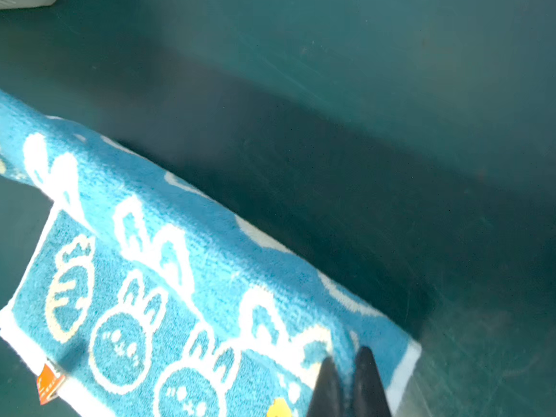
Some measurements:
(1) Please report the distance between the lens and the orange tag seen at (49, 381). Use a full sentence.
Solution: The estimated depth of the orange tag seen at (49, 381) from the camera is 24 centimetres.
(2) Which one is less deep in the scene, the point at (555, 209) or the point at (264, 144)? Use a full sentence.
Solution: Weighing the point at (555, 209) against the point at (264, 144) for camera distance, the nearer is the point at (555, 209).
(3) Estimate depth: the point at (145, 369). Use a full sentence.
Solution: The camera is separated from the point at (145, 369) by 22 centimetres.
